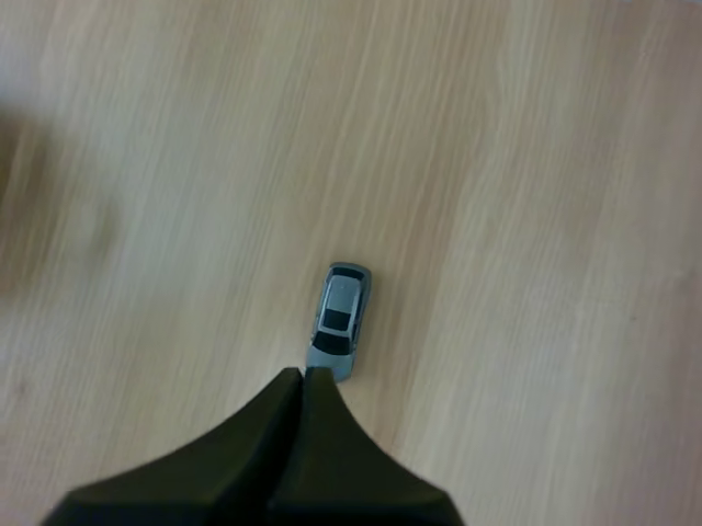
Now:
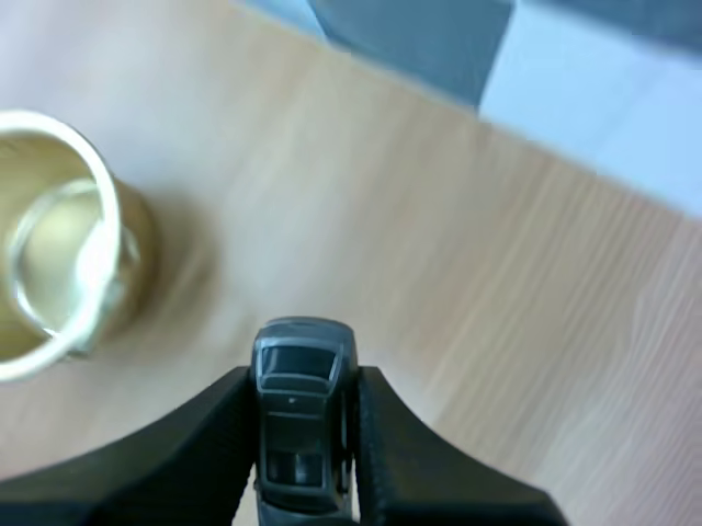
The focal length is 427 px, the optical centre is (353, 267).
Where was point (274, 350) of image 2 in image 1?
moved
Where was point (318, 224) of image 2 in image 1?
[158, 67]
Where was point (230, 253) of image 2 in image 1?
[67, 129]
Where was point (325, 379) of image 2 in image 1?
moved
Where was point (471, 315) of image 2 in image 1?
[346, 113]
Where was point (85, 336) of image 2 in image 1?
out of view
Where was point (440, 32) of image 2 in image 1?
out of view
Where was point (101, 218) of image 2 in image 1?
out of view
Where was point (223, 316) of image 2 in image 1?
[81, 200]
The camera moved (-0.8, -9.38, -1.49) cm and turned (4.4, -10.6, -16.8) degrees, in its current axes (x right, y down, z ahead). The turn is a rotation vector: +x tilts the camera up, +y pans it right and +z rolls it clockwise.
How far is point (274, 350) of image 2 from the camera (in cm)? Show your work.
Same point in image 1: it moved, so can't triangulate
Depth ≈ 10.5 cm
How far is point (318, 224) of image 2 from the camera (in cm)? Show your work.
Same point in image 1: (158, 67)
Lens distortion: small
With the camera's turn undone = (158, 67) rotated by (-4.4, 10.6, 16.8) degrees = (305, 82)
Parallax in y = 82 − 224 = -142 px
Pixels from centre = 82 − 267 = -185 px
Depth = (focal length × move down − pixels from centre × move ahead) / parallax = (427 × (-9.38) − (-185) × (-1.49)) / (-142) = (-4005.26 − 275.65) / (-142) = -4280.91 / (-142) = 30.1 cm
